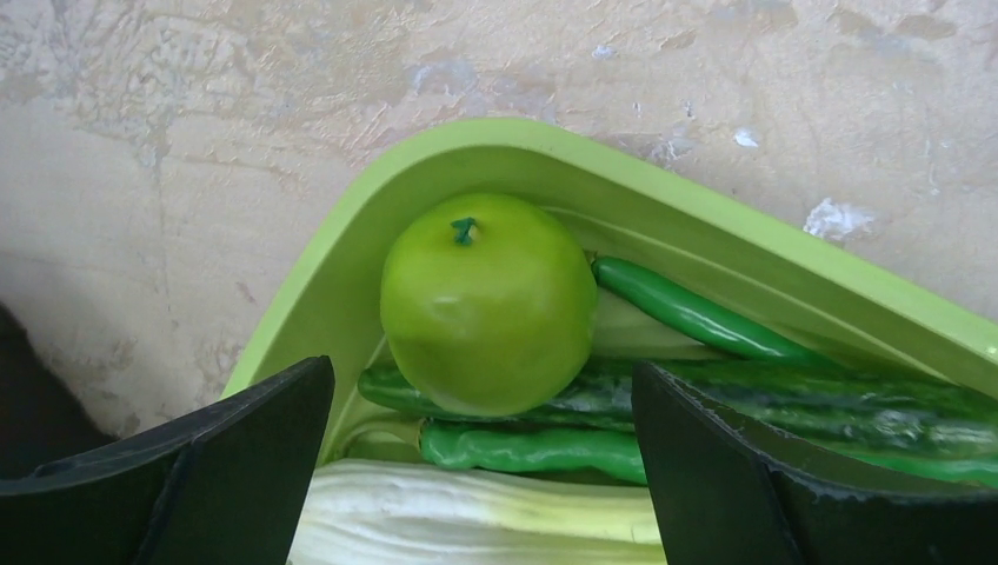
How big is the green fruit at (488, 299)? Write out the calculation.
Physical size ≈ 7.5 cm
Edge pixels: (482, 414), (494, 194)
Size in the image = √((494 − 482)² + (414 − 194)²) = 220 px
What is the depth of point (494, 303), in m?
0.155
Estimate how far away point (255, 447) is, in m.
0.101
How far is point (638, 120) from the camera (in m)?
0.216
